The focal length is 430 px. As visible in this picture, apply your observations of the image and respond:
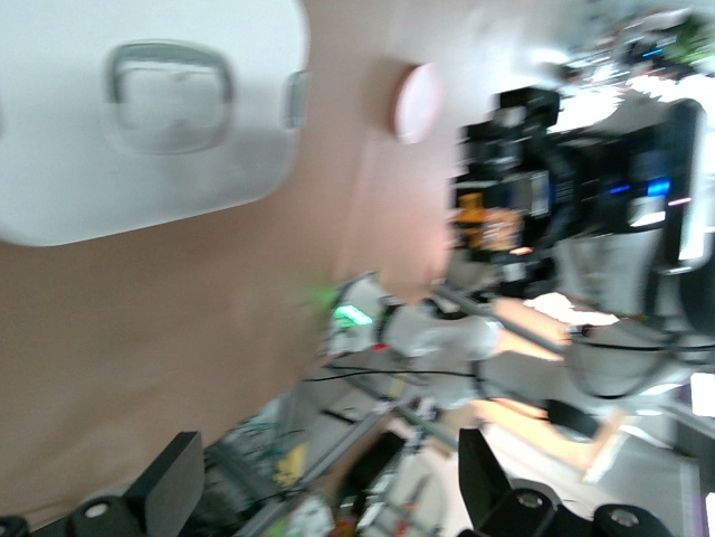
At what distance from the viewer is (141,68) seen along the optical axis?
356mm

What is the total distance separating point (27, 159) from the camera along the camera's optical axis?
316mm

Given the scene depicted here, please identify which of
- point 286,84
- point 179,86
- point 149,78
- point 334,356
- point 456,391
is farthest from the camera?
point 334,356

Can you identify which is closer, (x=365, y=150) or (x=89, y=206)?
(x=89, y=206)

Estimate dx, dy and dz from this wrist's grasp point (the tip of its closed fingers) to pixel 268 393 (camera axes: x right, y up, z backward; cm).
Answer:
(-21.4, -22.9, -88.7)

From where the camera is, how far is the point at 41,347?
0.541 meters

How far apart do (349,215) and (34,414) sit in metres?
0.680

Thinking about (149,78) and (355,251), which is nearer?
(149,78)

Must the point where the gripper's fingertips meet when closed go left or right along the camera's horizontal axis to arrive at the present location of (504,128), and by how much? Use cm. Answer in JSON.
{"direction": "right", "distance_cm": 11.3}

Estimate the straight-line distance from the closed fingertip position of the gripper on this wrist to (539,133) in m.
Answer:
0.266

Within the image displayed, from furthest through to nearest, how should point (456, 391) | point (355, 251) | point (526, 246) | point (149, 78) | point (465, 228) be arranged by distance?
point (355, 251) → point (456, 391) → point (149, 78) → point (526, 246) → point (465, 228)

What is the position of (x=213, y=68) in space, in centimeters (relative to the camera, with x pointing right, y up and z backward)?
(-14.0, 19.4, -40.8)

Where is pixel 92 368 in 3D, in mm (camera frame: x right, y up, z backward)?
(-385, -136, -615)

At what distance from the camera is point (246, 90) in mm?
450

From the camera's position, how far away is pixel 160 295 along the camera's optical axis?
2.165 feet

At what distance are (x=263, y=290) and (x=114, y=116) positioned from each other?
21.07 inches

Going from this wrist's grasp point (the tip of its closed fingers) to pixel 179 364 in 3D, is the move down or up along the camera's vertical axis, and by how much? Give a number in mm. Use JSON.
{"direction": "down", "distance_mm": 97}

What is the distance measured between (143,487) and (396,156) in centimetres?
102.7

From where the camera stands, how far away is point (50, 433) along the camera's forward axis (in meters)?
0.601

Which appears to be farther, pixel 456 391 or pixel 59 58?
pixel 456 391

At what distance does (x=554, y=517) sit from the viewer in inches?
3.87

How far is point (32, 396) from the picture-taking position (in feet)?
1.836

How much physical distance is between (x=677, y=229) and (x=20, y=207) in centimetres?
49.5

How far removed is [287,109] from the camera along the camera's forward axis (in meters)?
0.508

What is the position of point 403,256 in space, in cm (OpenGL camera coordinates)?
(13.8, 5.3, -140.2)

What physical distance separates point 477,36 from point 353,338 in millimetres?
886

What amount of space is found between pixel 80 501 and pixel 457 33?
1240 mm
